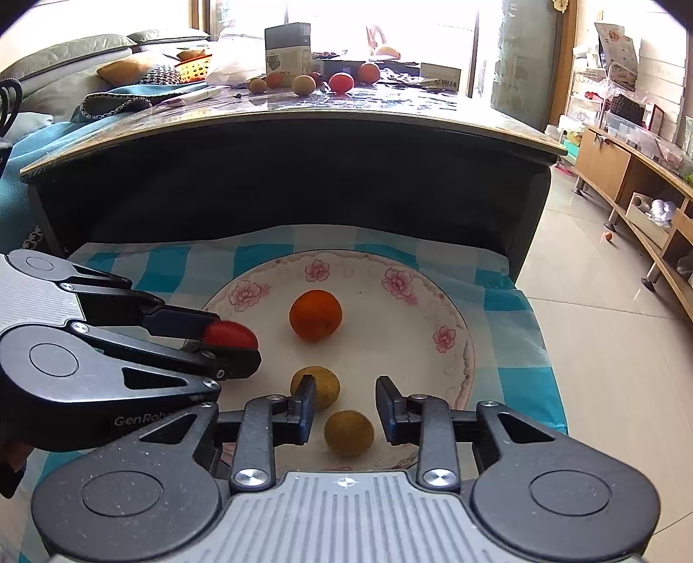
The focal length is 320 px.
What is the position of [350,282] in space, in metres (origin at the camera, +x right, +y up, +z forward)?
(0.003, 0.019, 0.252)

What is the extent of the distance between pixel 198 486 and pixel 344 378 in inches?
6.19

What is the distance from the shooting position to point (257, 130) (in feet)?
0.719

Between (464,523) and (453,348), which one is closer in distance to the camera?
(464,523)

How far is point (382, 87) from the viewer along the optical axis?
0.458 metres

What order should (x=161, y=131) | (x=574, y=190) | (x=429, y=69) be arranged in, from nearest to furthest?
(x=161, y=131) < (x=429, y=69) < (x=574, y=190)

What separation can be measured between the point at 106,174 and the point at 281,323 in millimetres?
263

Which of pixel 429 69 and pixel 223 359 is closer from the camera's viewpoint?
pixel 223 359

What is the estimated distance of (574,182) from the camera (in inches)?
57.87

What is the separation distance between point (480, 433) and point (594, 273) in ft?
3.396

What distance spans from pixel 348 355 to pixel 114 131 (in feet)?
1.208

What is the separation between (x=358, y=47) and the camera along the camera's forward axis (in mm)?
2415

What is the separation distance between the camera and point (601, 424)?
436 millimetres

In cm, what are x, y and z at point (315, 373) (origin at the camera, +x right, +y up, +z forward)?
(-1.8, -3.8, 18.2)

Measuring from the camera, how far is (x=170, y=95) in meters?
0.591

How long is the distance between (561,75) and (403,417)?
111.54 inches

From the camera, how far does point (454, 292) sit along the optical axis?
253mm

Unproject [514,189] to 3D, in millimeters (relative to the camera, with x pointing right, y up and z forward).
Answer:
(140, 98, 229)

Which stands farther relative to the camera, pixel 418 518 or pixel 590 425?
pixel 590 425

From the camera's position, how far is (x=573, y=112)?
1373 millimetres

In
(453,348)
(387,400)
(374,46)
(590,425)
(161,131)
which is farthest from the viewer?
(374,46)

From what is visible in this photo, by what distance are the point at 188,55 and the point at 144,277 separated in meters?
1.721

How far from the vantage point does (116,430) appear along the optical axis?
7.4cm
